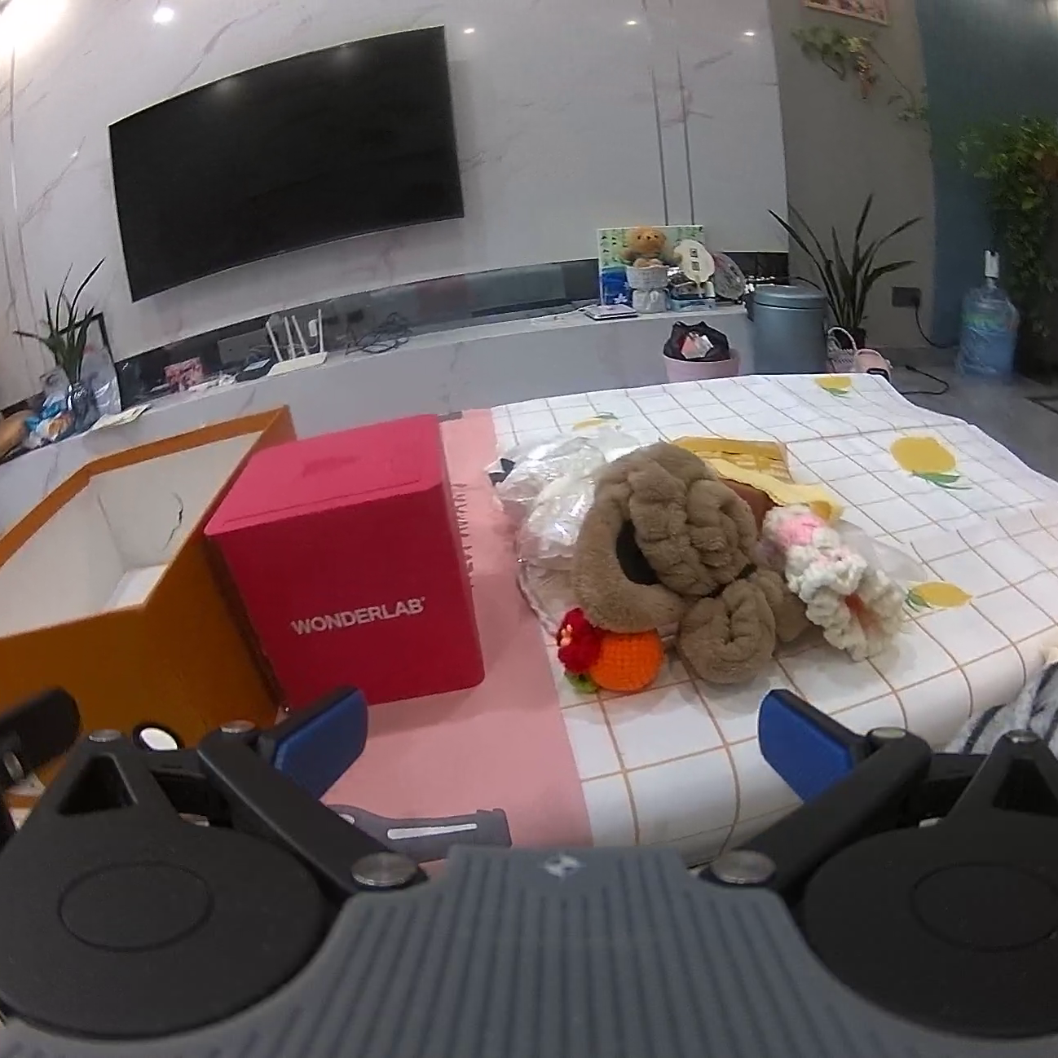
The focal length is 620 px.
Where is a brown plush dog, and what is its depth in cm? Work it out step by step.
Pixel: (667, 537)
Endpoints: (597, 485), (764, 666)
Span in the image = √((764 - 597)² + (666 - 485)²) = 246 px
Real span ≈ 11.7 cm
Distance from the camera = focal length · real span / span in the image = 620 · 11.7 / 246 = 29.5 cm
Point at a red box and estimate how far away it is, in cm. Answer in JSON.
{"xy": [337, 537], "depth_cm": 25.4}
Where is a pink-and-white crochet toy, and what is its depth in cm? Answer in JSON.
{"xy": [853, 600], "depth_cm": 28.5}
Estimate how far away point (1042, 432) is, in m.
1.595
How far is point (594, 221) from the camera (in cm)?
182.6
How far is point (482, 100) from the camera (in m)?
1.558
